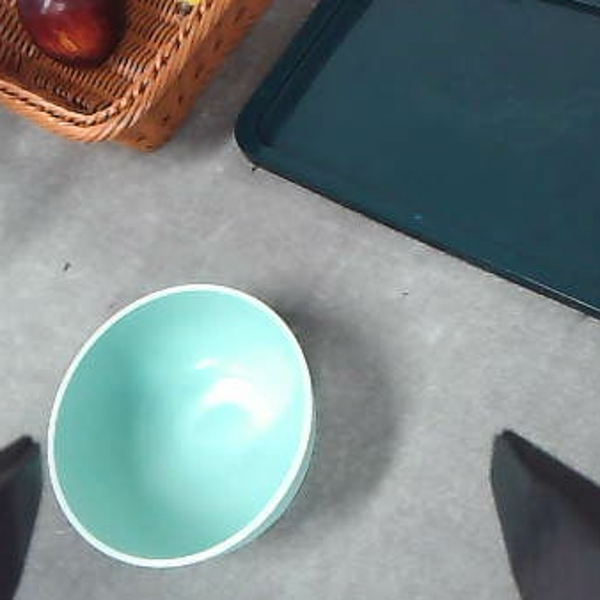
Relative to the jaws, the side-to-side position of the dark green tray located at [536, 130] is 134 mm right.
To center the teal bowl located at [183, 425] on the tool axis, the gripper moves 40 mm left and 139 mm down.
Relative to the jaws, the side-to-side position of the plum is 118 mm left.
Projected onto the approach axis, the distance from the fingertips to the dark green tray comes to 291 mm.
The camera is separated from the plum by 478 mm.
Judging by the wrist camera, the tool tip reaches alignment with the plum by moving up.
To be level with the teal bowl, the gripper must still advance 229 mm.
